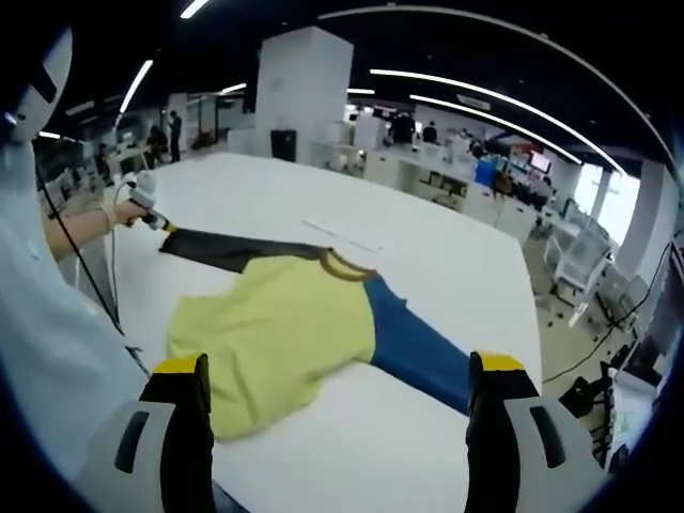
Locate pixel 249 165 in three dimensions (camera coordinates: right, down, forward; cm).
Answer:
(-56.8, -59.1, 128.8)

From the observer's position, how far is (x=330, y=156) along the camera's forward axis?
313.2 centimetres

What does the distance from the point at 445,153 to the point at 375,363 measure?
93.12 inches

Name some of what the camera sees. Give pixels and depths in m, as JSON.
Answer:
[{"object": "white table", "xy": [448, 266], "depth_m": 0.566}]

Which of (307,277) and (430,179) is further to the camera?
(430,179)

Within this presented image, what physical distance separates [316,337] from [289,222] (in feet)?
1.354

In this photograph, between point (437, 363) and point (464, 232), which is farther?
point (464, 232)

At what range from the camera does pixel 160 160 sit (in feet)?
11.886

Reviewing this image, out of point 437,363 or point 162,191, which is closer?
point 437,363

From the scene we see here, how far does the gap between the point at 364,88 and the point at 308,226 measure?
639.9cm

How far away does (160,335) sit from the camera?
0.947 feet

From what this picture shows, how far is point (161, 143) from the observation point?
347.6 centimetres

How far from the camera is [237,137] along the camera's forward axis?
1.886 m

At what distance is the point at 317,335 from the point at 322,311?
54 millimetres

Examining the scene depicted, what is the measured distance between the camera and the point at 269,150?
2.186 m

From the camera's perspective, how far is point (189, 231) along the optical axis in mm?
571

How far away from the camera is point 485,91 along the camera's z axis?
289.2 cm

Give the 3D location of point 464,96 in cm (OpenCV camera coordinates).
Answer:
(325.5, -415.8, 407.8)
